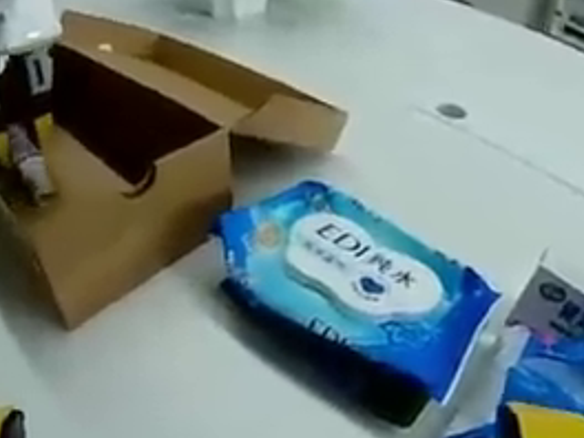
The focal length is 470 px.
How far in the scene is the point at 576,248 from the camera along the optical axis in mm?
377

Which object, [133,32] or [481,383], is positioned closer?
[481,383]

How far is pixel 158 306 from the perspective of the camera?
1.010 ft

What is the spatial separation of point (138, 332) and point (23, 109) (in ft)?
0.829

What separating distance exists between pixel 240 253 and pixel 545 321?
21.3 cm

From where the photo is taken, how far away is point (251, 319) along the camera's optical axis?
30.6 cm

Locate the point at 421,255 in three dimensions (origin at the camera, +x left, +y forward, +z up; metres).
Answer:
(-0.087, 0.306, -0.025)

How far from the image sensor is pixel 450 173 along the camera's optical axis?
1.472 feet

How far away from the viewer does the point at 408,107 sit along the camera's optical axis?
547 mm

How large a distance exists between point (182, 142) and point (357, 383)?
219 millimetres

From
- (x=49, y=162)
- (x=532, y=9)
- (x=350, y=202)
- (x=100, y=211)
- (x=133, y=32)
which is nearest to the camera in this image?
(x=100, y=211)

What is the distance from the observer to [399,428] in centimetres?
25.2

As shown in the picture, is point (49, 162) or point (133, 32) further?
point (133, 32)

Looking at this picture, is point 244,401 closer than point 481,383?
No

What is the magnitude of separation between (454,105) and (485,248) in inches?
10.35

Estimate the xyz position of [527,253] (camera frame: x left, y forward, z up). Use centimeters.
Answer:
(-20.5, 36.8, -3.0)

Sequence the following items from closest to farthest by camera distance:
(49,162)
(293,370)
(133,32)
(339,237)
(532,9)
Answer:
1. (293,370)
2. (339,237)
3. (49,162)
4. (133,32)
5. (532,9)

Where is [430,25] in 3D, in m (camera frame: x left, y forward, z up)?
(-0.271, 0.818, 0.370)

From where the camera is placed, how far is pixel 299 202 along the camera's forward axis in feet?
1.118

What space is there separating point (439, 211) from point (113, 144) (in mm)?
314

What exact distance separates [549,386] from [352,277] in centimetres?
13.3

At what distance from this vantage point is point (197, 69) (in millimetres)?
528

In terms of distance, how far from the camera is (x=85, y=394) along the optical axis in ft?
0.823
